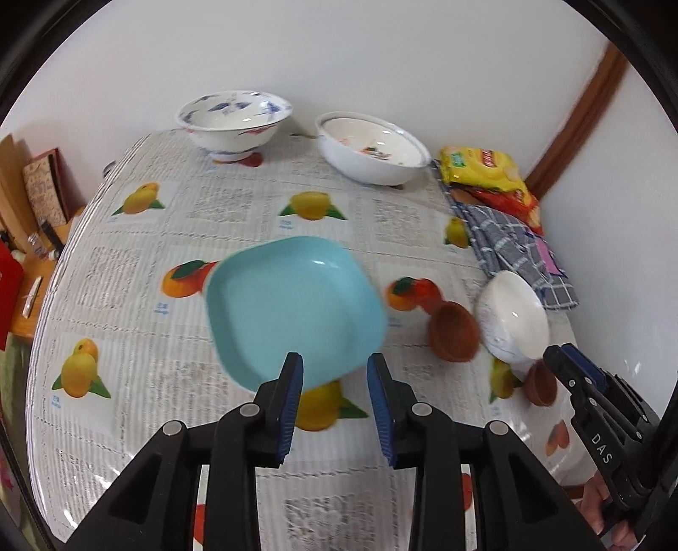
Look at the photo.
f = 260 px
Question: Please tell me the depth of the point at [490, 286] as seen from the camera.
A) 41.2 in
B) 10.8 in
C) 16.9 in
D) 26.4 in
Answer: B) 10.8 in

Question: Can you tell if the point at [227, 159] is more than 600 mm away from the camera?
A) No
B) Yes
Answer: A) No

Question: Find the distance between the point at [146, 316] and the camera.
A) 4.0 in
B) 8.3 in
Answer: B) 8.3 in

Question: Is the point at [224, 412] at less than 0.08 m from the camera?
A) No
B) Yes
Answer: A) No

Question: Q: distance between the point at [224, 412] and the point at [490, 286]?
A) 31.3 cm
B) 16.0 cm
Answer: A) 31.3 cm

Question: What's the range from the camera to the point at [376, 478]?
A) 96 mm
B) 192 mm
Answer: B) 192 mm

